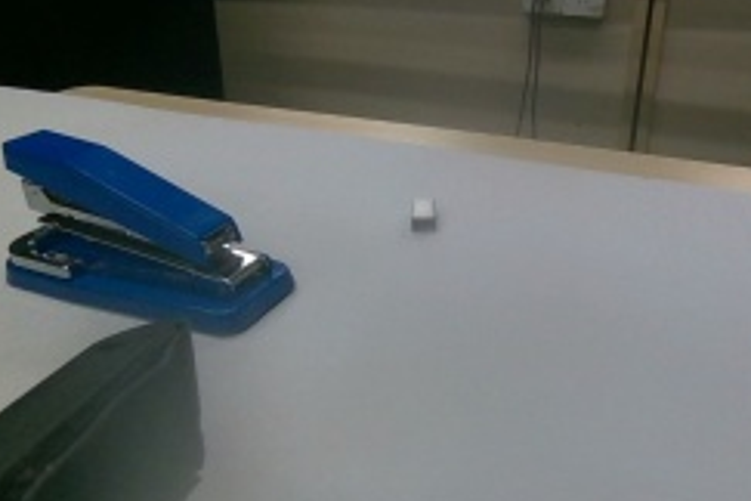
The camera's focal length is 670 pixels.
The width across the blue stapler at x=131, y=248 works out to 5.9 centimetres.
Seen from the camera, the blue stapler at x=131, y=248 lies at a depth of 28.9 centimetres.
